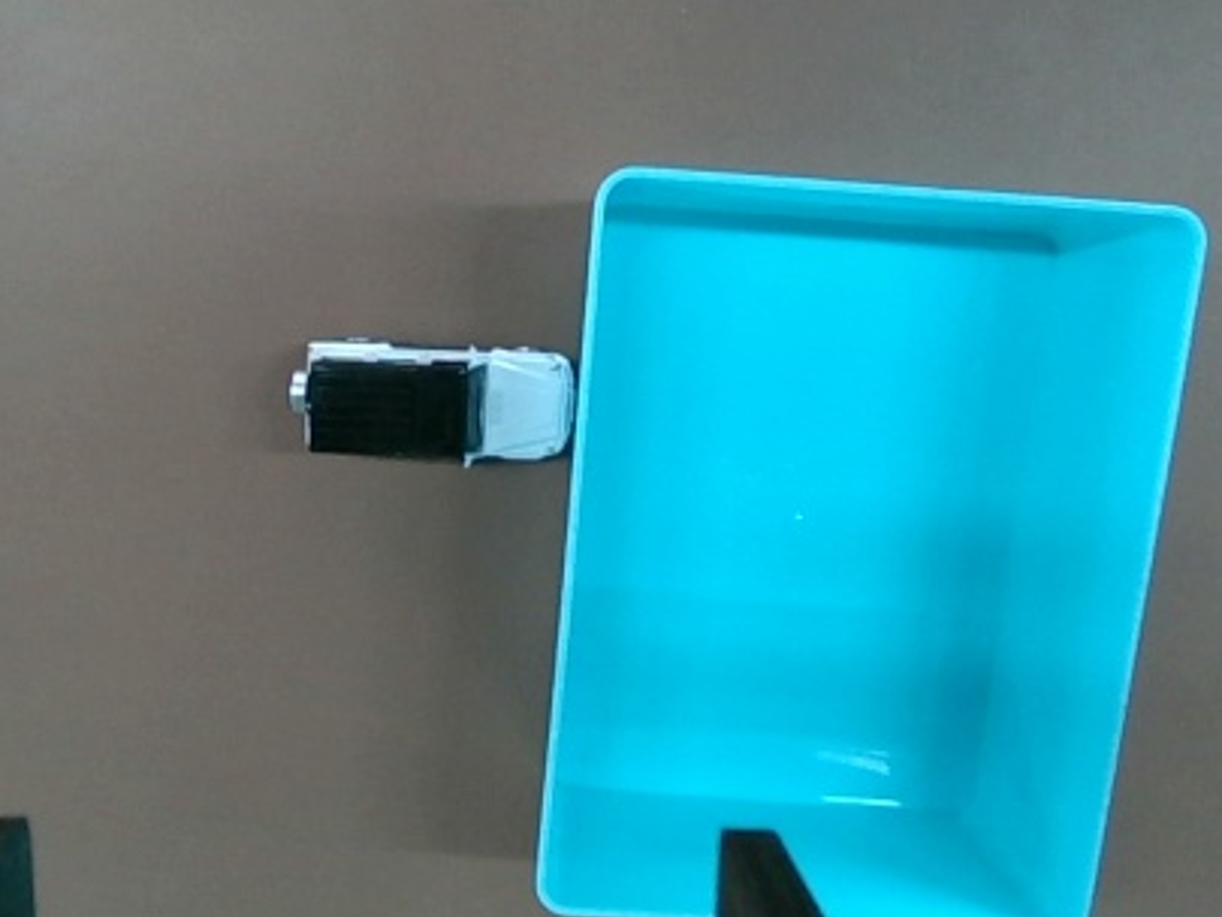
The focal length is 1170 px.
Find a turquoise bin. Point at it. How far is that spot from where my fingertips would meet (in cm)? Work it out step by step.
Where the fingertips would meet: pixel (385, 849), depth ≈ 16.4 cm
Turquoise bin: pixel (882, 411), depth ≈ 56.7 cm
Forward = object depth − fingertip depth = 56.7 − 16.4 = 40.3 cm
Right of the fingertips ≈ 21.5 cm
Down from the fingertips ≈ -6.6 cm
Distance = √(forward² + right² + down²) = √(40.3² + 21.5² + (-6.6)²) = 46.2 cm
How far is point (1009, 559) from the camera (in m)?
0.577
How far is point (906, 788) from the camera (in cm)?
60.1
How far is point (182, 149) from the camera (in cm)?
55.2
